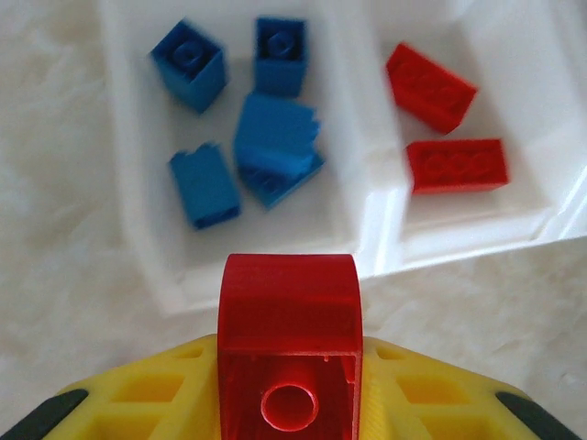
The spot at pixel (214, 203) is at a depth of 204 millimeters.
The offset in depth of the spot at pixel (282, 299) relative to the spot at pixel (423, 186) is -155 millimeters.
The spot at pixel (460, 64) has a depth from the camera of 271 millimeters.
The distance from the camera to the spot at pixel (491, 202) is 254 millimeters.
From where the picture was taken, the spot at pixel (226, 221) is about 237 millimeters away.
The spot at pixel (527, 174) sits 225 millimeters from the camera.
